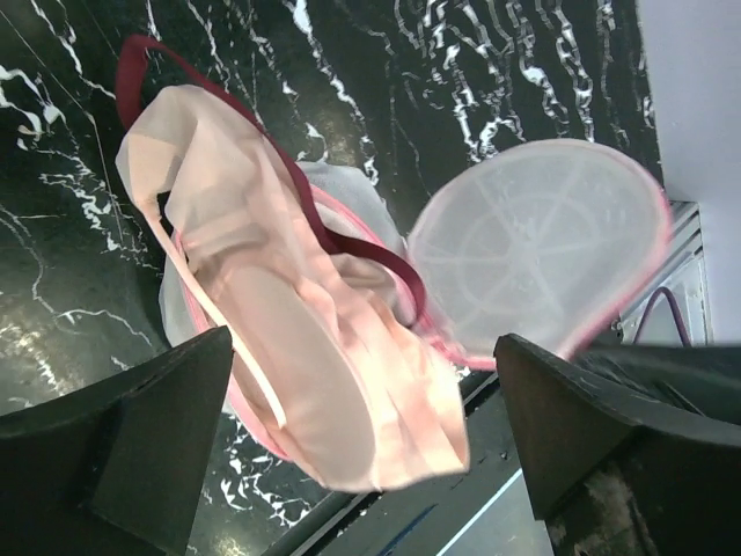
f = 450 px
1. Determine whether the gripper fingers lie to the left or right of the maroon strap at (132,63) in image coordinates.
Right.
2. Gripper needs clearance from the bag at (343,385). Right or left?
Right.
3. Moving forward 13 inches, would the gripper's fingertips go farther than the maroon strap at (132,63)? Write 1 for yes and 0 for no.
1
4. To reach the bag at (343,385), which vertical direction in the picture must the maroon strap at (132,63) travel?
Down.
